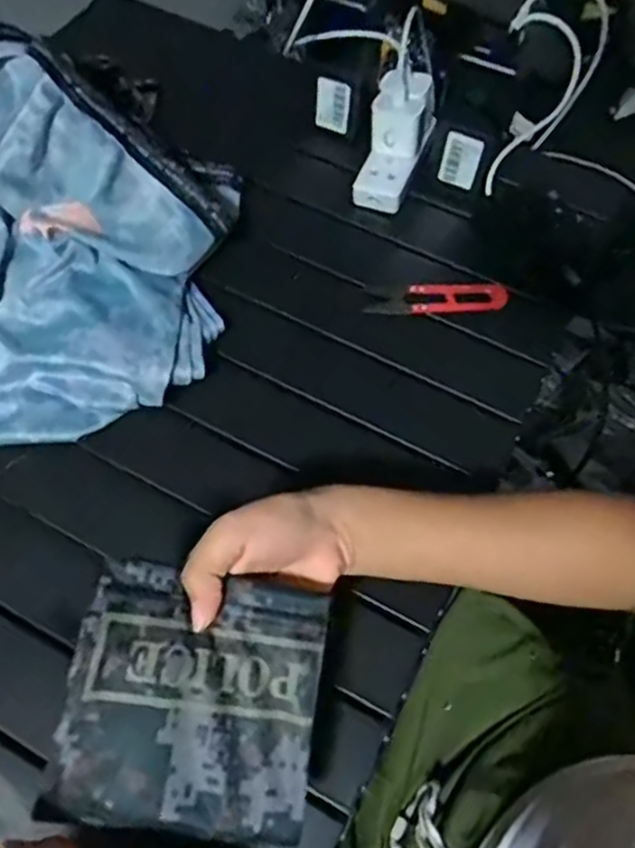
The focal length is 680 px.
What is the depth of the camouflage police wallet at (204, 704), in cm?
33.2
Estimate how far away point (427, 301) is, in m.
0.549
